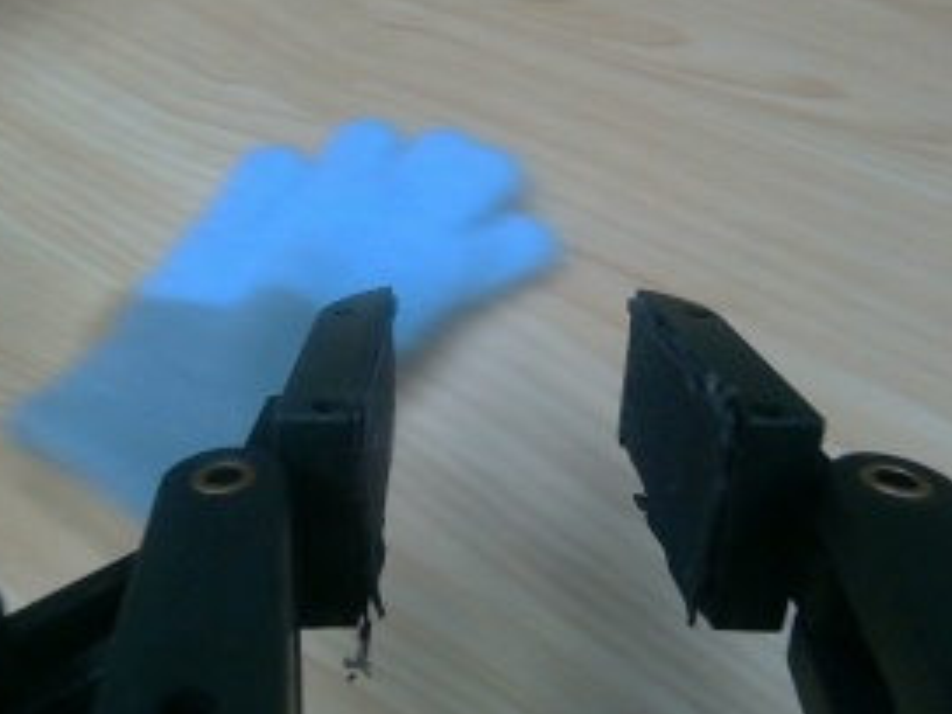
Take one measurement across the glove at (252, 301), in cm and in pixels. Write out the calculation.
Real size ≈ 13.4 cm
Edge pixels: (12, 436), (510, 157)
Size in the image = √((510 − 12)² + (436 − 157)²) = 571 px
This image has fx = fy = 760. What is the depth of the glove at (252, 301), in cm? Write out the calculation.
Distance from the camera = focal length × real size ÷ size in the image = 760 × 13.4 ÷ 571 = 17.8 cm
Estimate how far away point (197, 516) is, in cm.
6.3
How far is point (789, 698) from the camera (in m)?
0.140
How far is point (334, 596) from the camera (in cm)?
7.5
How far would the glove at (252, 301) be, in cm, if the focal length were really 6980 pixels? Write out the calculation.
Distance from the camera = focal length × real size ÷ size in the image = 6980 × 13.4 ÷ 571 = 163.8 cm
